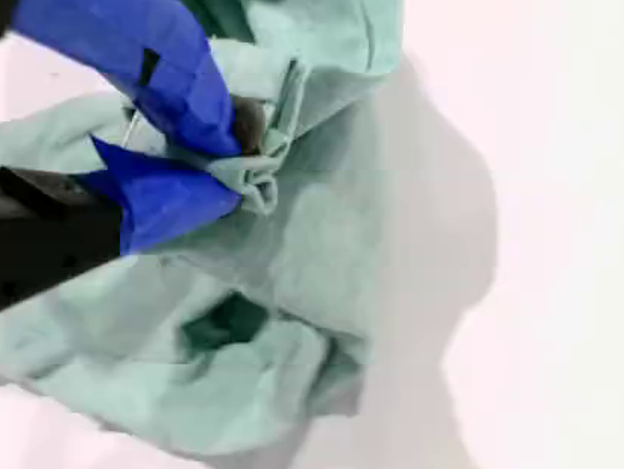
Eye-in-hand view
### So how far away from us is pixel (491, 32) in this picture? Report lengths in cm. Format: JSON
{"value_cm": 15.7}

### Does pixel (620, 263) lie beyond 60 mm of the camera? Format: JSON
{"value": true}

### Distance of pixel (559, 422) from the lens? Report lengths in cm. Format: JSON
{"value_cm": 13.5}

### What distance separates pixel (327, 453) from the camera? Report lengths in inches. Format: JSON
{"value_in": 6.3}

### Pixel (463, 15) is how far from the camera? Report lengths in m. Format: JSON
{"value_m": 0.162}

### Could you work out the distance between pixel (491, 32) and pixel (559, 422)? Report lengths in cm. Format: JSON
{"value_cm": 9.7}

